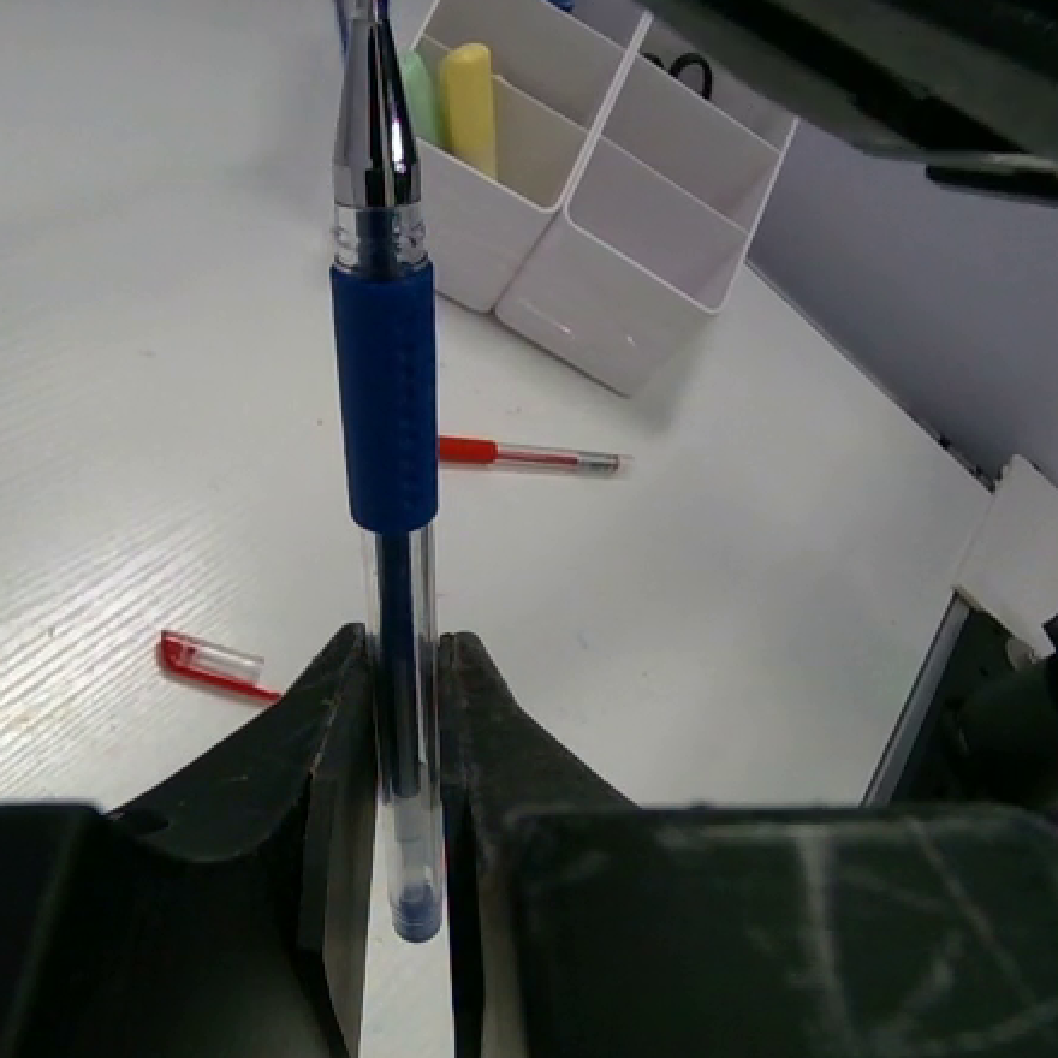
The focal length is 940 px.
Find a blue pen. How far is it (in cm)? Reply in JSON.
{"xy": [383, 280], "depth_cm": 9.1}
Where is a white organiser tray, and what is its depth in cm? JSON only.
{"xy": [602, 248], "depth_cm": 43.9}
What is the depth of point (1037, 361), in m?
0.632
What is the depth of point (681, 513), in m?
0.473
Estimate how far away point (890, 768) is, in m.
0.439
